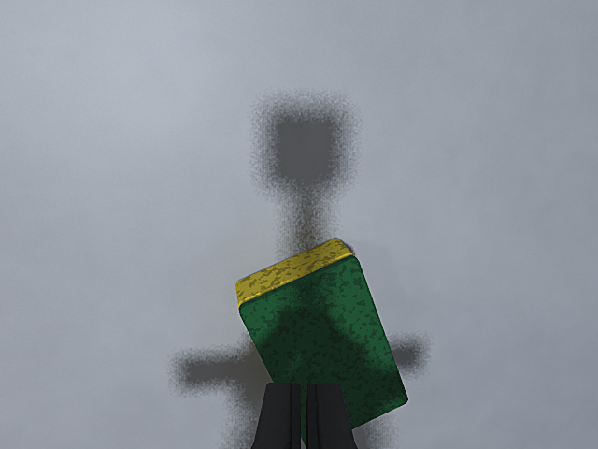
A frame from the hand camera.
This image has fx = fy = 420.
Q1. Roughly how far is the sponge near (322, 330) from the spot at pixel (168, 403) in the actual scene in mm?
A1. 100

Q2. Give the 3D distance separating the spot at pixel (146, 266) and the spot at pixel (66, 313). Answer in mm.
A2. 44

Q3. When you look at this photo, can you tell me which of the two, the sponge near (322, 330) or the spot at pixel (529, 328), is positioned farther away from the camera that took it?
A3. spot at pixel (529, 328)

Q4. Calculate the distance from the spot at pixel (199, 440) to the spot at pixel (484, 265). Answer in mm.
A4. 192

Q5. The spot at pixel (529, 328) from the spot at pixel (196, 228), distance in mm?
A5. 214

